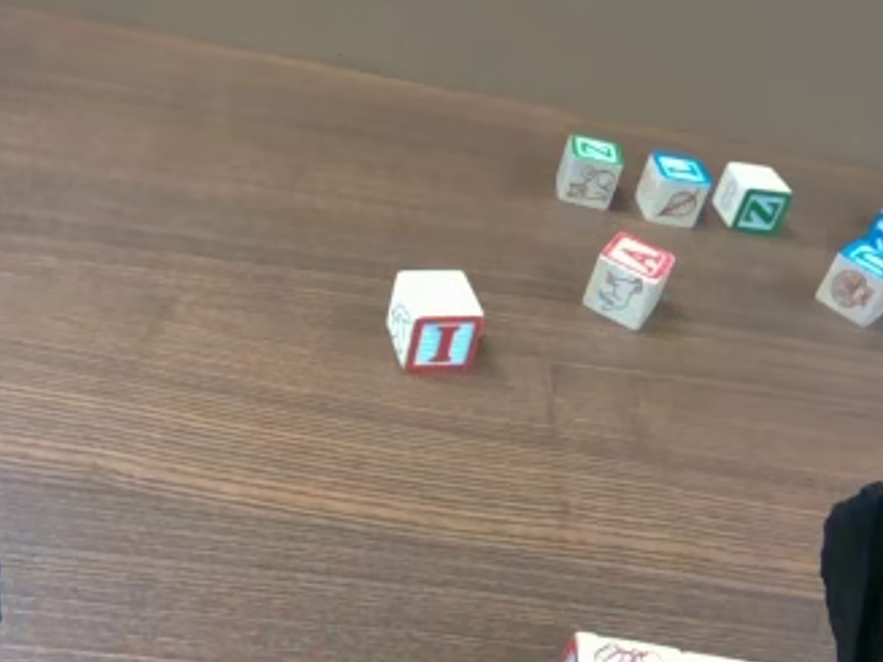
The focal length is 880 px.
To hold on to the green-faced cube at (752,201) for as long as possible while panning, which way should the camera go, left or right?
(A) right
(B) left
Answer:
A
Moving a pointer rightward across the image, is the green-faced cube at (752,201) reached after the red-numbered cube at (433,309)?
(A) no
(B) yes
Answer:
B
When rendering a z-buffer whose values increase with distance from the camera, which has the larger value, the green-faced cube at (752,201) or the red-numbered cube at (433,309)?
(A) the green-faced cube
(B) the red-numbered cube
Answer:
A
